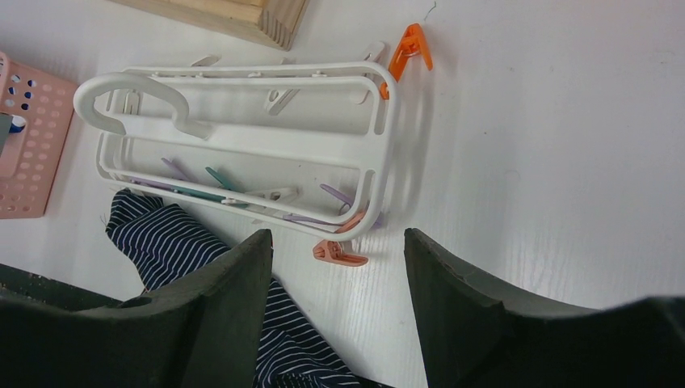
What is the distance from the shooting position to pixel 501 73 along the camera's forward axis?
26.2 centimetres

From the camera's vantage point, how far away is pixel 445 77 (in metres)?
0.279

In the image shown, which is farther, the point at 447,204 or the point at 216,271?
the point at 447,204

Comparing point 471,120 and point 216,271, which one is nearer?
point 216,271

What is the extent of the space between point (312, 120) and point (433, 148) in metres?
0.114

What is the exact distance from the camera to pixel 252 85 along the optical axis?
1.043 ft

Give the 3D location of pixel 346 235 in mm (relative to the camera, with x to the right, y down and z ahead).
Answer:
(4, 29, 250)

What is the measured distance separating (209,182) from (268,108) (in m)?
0.105

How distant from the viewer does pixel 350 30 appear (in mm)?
314

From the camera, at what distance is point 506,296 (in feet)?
0.249

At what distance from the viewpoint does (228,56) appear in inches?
14.55

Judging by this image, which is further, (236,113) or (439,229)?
(236,113)

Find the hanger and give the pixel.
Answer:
(258, 139)

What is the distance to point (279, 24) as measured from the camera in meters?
0.313

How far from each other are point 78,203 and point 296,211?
1.176 ft

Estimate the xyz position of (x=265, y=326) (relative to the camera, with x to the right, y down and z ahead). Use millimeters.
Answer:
(-65, 112, 299)

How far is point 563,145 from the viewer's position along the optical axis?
0.243 m

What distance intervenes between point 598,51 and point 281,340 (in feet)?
1.052
